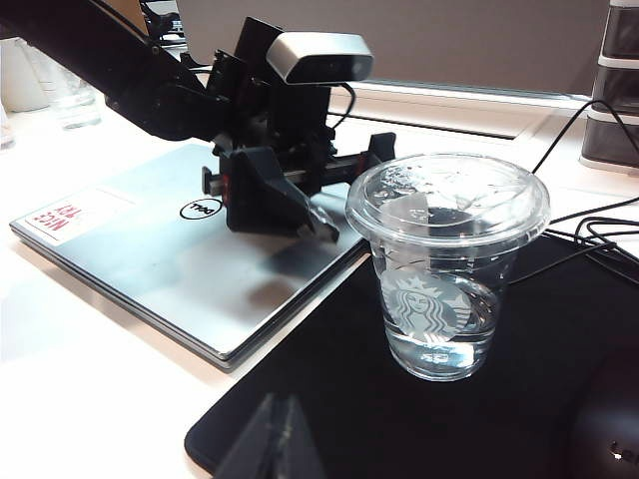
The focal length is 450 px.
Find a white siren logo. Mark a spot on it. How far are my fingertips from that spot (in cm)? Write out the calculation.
Where the fingertips would meet: at (282, 414), depth ≈ 9.6 cm
White siren logo: at (424, 306), depth ≈ 22.3 cm
Ahead = object depth − fingertip depth = 22.3 − 9.6 = 12.7 cm
Right of the fingertips ≈ 5.8 cm
Down from the fingertips ≈ -0.3 cm
Distance = √(ahead² + right² + down²) = √(12.7² + 5.8² + (-0.3)²) = 14.0 cm
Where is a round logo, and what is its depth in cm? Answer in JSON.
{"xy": [201, 210], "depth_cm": 42.9}
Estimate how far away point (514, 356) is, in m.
0.262
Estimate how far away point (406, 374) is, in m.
0.258
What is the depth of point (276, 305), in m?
0.303
